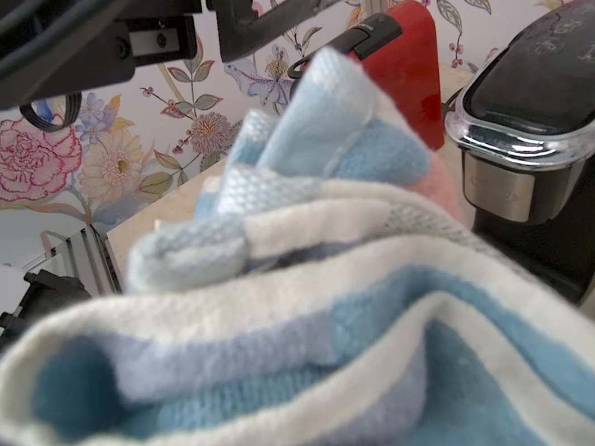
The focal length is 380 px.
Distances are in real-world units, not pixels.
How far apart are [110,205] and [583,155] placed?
73.6cm

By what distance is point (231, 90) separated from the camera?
767mm

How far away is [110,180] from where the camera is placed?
2.336 ft

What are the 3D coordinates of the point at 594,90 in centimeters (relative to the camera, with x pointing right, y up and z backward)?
(18.4, 7.7, -23.8)

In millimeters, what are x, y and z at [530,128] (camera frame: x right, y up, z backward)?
(147, 55, -241)

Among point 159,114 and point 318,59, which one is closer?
point 318,59

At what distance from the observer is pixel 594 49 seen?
260mm

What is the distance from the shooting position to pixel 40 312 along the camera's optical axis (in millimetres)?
374

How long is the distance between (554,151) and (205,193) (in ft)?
0.766

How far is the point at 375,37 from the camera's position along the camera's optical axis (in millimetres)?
460

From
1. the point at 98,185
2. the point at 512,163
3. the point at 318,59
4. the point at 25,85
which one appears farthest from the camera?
the point at 98,185

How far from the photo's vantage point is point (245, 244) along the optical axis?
0.063m

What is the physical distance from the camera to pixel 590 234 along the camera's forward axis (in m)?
0.336

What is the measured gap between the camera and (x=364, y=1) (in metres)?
0.813

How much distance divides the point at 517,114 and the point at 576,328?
0.727 ft

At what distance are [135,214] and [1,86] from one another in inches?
28.49

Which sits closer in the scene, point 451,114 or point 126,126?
point 451,114
